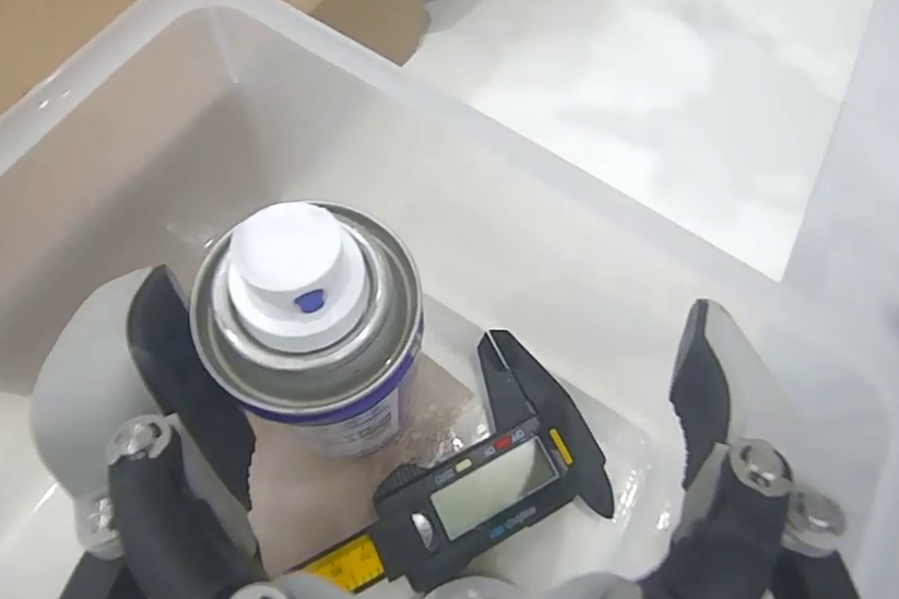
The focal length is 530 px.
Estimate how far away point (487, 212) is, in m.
0.141
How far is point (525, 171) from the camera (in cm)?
12.1
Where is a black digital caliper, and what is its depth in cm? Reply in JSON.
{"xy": [488, 485], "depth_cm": 16.4}
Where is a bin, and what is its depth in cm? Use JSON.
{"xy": [117, 113], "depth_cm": 12.4}
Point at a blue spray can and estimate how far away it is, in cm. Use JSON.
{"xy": [309, 328], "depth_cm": 9.4}
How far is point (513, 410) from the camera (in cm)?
17.9
